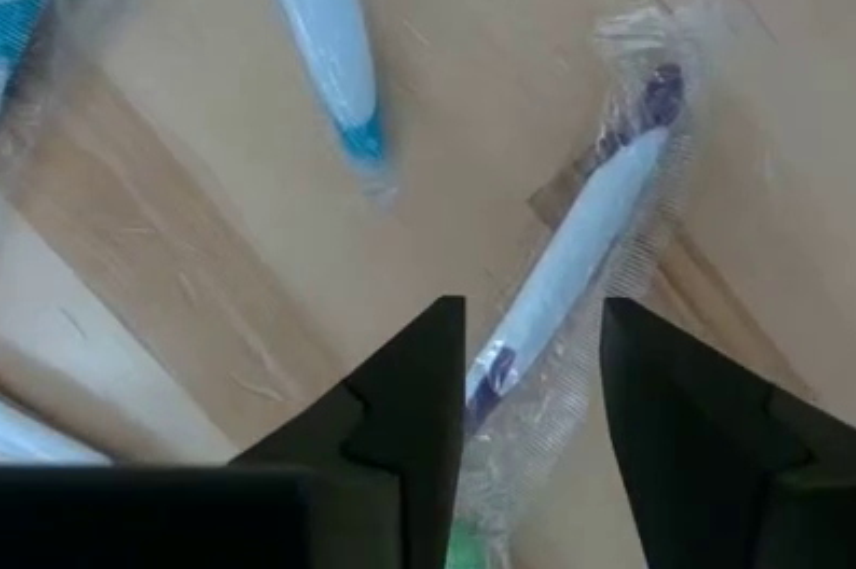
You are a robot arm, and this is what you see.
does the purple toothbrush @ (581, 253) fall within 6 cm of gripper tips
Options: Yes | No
Yes
